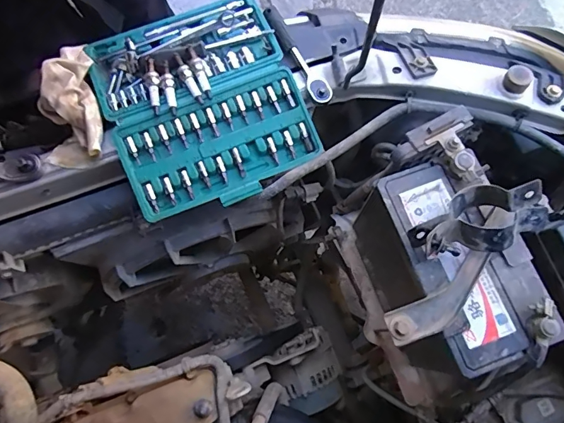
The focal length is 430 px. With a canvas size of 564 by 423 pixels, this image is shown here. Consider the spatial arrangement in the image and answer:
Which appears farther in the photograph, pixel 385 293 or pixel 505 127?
pixel 385 293

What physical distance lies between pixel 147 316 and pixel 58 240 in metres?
0.942

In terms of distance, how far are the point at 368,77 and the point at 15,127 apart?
46.1 cm

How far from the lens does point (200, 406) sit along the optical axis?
52.5 centimetres

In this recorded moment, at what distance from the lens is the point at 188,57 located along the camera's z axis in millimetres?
530

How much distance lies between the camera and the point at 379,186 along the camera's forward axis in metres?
0.498

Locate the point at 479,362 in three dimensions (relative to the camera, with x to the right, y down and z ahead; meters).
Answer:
(0.201, 0.154, 0.438)

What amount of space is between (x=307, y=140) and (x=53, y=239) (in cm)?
35.6

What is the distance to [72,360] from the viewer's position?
1.084 m

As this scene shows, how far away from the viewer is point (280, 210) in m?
0.640

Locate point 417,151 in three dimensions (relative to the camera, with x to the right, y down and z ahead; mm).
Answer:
(157, -69, 494)

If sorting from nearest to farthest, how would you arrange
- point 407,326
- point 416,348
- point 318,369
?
1. point 407,326
2. point 416,348
3. point 318,369

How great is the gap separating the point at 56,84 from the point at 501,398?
69.0cm

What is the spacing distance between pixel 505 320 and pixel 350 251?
272 millimetres

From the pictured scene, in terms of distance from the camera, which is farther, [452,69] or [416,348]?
[416,348]

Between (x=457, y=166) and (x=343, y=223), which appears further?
(x=343, y=223)

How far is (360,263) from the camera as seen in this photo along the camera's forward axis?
67.5cm

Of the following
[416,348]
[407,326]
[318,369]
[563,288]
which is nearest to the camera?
[407,326]

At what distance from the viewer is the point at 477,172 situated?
18.94 inches

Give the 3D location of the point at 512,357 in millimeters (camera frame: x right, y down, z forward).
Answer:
(236, 150, 441)

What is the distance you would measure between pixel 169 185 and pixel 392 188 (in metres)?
0.267

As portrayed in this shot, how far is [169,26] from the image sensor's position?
1.846 ft

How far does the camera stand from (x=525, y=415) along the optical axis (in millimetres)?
575
